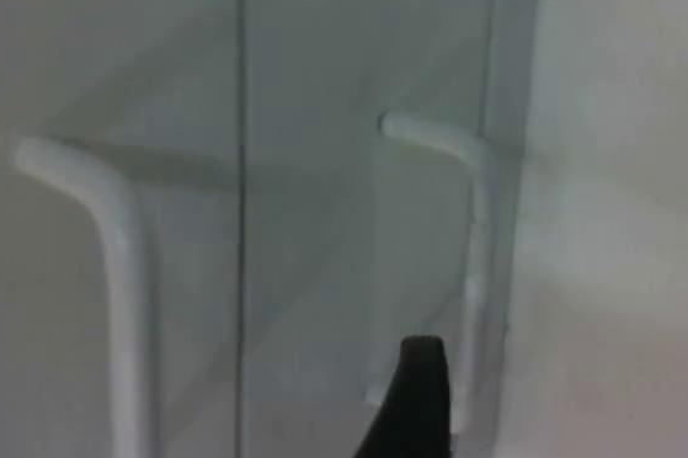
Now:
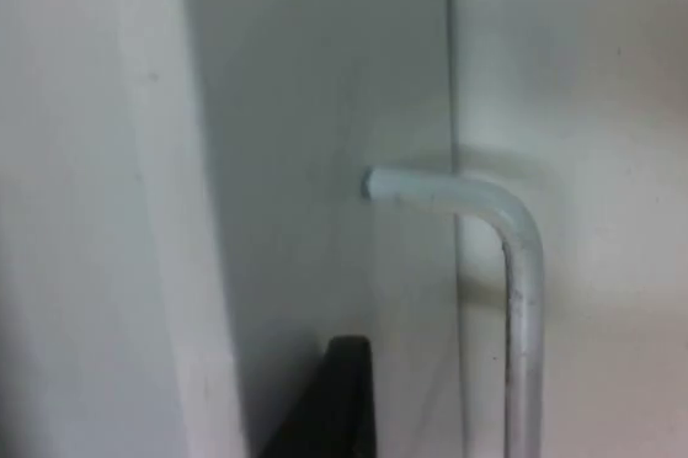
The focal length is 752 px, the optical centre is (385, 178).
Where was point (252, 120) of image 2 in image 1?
out of view
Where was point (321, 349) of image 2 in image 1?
moved
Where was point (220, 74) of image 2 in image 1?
out of view
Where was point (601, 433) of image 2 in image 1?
out of view
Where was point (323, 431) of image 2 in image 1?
on the gripper
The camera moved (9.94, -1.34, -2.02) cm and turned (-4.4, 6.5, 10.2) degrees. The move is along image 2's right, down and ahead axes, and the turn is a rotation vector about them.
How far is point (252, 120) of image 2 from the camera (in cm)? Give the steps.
In image 1: out of view, so can't triangulate
Depth by eye ≈ 9.8 cm
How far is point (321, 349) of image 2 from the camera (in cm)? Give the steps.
In image 1: it moved, so can't triangulate
Depth by eye ≈ 11.5 cm
